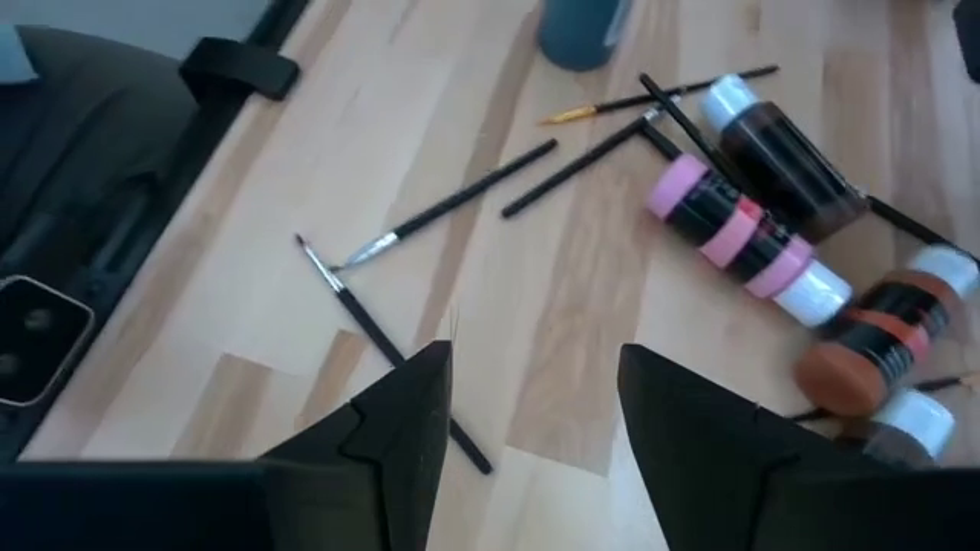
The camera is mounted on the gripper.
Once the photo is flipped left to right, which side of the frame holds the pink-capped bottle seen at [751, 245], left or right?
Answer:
left
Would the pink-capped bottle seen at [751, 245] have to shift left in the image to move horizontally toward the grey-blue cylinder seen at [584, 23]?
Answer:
yes
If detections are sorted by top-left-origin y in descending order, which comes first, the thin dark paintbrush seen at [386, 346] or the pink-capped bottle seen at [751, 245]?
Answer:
the thin dark paintbrush
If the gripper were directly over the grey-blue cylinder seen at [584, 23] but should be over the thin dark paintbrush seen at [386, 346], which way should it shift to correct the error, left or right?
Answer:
left
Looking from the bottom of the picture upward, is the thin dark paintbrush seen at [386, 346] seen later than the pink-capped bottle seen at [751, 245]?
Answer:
no
